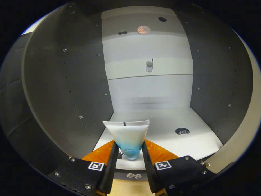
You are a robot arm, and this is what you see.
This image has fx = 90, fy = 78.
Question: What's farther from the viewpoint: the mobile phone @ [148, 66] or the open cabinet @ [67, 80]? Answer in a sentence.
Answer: Of the mobile phone @ [148, 66] and the open cabinet @ [67, 80], the more distant from the viewpoint is the mobile phone.

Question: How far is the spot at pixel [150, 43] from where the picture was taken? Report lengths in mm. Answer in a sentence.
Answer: Looking through the camera, the spot at pixel [150, 43] is about 275 millimeters away.

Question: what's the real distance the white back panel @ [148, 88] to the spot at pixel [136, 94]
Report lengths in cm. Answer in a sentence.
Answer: Between the white back panel @ [148, 88] and the spot at pixel [136, 94], the distance is 5.0 centimeters.

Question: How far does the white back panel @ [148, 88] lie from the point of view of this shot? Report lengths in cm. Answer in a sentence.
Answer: Seen from the camera, the white back panel @ [148, 88] lies at a depth of 33.6 centimeters.

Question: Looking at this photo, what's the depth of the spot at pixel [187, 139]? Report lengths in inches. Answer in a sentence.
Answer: Along the camera's viewing axis, the spot at pixel [187, 139] is 7.1 inches out.

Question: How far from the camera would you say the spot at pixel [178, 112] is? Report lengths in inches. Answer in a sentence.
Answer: In this image, the depth of the spot at pixel [178, 112] is roughly 12.4 inches.

